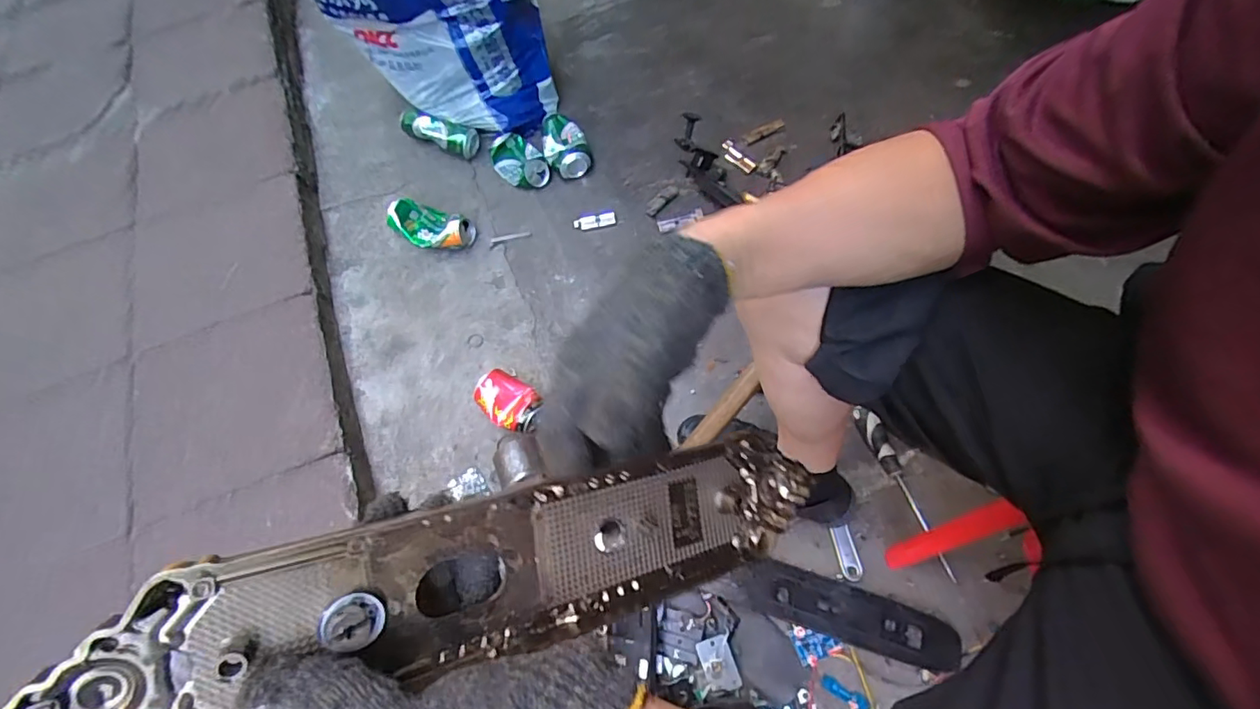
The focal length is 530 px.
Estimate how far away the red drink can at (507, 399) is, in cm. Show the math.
Opposite edges: (475, 385), (535, 415)
Actual size: about 10.4 cm
Apparent size = sqrt((535 - 475)^2 + (415 - 385)^2) = 67 px
Depth = focal length * actual size / apparent size = 530 * 10.4 / 67 = 82.3 cm
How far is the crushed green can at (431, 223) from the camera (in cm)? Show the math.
Opposite edges: (386, 213), (474, 242)
Actual size: about 17.5 cm
Apparent size = sqrt((474 - 386)^2 + (242 - 213)^2) = 93 px
Depth = focal length * actual size / apparent size = 530 * 17.5 / 93 = 99.7 cm
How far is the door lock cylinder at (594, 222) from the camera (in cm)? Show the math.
Opposite edges: (573, 225), (616, 217)
Actual size: about 8.6 cm
Apparent size = sqrt((616 - 573)^2 + (225 - 217)^2) = 44 px
Depth = focal length * actual size / apparent size = 530 * 8.6 / 44 = 103.6 cm
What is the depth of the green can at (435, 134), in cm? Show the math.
Opposite edges: (400, 121), (479, 147)
Actual size: about 17.7 cm
Apparent size = sqrt((479 - 400)^2 + (147 - 121)^2) = 83 px
Depth = focal length * actual size / apparent size = 530 * 17.7 / 83 = 113.0 cm
